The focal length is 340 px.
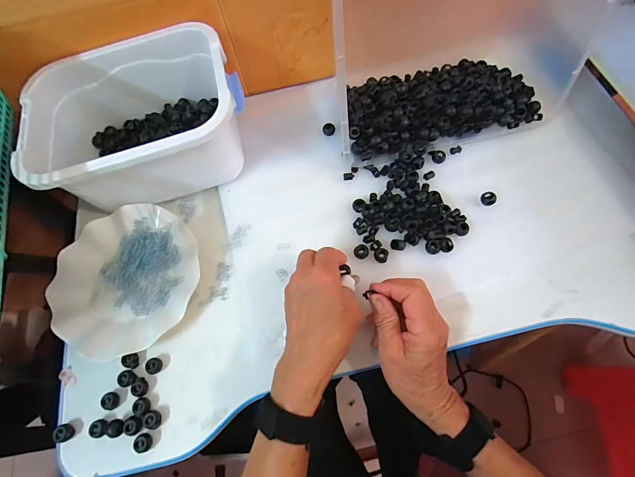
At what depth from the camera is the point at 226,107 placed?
369 millimetres

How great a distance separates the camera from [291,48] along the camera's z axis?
0.505 m

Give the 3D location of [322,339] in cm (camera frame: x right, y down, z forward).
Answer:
(0.4, 8.6, 28.9)

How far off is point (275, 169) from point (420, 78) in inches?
10.33

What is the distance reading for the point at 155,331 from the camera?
15.21 inches

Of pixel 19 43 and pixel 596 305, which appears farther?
pixel 19 43

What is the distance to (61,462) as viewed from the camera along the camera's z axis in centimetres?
36.0

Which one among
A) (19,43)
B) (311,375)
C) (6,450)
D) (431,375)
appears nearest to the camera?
(311,375)

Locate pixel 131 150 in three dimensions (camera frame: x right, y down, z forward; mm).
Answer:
(-204, -96, 372)

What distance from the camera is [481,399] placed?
36.04 inches

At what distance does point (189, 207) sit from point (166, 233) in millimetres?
56

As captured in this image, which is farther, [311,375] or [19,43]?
[19,43]

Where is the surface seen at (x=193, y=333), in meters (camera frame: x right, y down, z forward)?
(-0.147, 0.113, 0.404)

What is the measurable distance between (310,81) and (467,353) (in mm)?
822

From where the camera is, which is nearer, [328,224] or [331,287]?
[331,287]

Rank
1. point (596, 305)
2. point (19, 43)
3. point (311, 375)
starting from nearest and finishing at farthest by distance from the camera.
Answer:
point (311, 375)
point (596, 305)
point (19, 43)

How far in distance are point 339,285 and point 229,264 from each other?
175 mm

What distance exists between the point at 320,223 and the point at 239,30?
0.289m

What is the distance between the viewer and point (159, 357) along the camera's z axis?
393 mm

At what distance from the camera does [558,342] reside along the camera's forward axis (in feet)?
3.644

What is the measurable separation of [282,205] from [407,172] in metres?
0.173

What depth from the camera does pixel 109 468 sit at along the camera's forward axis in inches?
13.79

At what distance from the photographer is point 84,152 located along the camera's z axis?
498 mm
